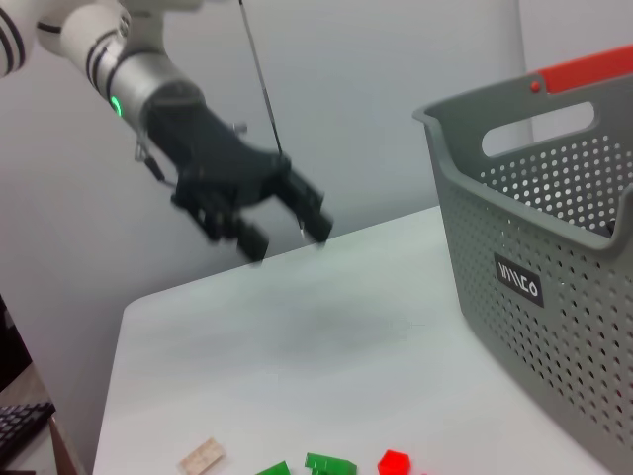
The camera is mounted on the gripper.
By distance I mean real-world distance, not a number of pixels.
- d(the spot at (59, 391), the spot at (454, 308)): 57.1 cm.
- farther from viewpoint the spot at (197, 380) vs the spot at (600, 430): The spot at (197, 380).
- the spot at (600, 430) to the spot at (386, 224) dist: 48.6 cm.
